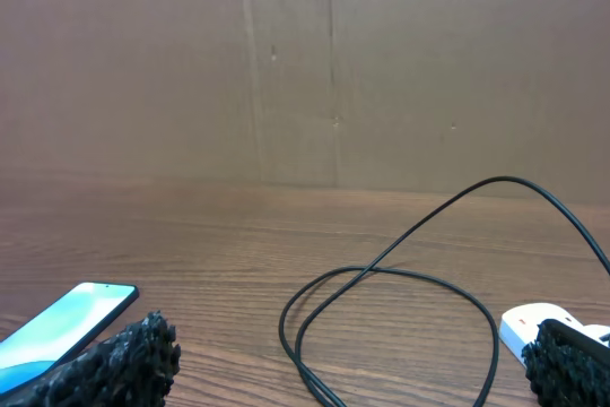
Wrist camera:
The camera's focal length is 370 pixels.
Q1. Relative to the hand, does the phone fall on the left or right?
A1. left

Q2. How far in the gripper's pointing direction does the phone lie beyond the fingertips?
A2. about 179 millimeters

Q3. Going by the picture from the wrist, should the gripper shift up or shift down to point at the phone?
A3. down

